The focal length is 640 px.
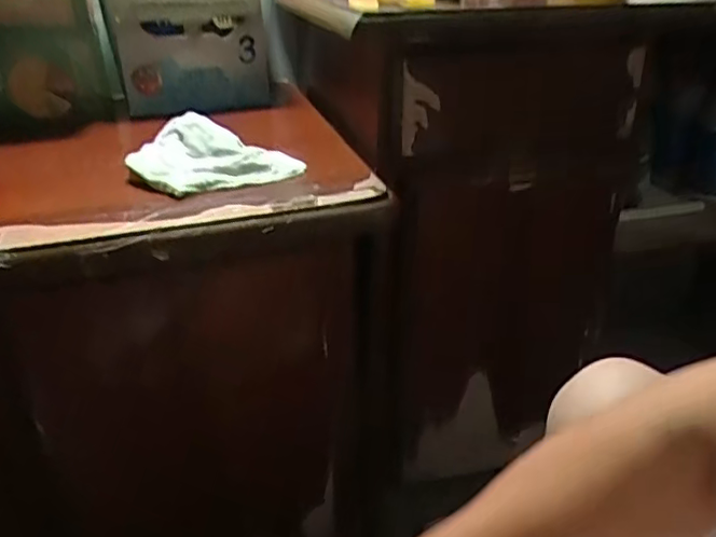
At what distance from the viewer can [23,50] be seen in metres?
0.673

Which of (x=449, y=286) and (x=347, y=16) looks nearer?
(x=347, y=16)

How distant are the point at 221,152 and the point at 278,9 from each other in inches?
12.57

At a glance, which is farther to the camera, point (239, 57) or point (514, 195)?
point (239, 57)

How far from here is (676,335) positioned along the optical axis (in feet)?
3.209

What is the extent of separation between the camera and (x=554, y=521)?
0.340m

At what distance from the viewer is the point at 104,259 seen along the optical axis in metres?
0.467

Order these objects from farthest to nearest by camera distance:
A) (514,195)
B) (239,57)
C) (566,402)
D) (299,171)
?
(239,57), (514,195), (299,171), (566,402)

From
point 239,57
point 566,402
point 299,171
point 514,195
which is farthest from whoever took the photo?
point 239,57

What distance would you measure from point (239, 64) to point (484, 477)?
584mm

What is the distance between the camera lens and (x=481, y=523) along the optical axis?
353mm

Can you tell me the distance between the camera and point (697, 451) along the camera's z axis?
312 millimetres

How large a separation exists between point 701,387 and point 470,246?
1.325ft

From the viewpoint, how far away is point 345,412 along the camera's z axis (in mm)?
711

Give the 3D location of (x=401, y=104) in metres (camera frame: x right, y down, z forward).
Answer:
(0.040, -0.149, 0.579)

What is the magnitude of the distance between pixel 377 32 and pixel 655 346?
2.362ft

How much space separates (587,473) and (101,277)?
367mm

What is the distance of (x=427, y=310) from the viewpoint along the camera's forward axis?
2.592ft

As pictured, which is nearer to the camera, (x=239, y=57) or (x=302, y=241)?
(x=302, y=241)

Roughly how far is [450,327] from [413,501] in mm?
224

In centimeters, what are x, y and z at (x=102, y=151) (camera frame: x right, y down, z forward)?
(-25.3, -11.6, 63.3)

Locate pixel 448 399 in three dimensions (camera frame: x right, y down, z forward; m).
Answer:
(0.124, 0.180, 0.879)

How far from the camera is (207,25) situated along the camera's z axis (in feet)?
2.311
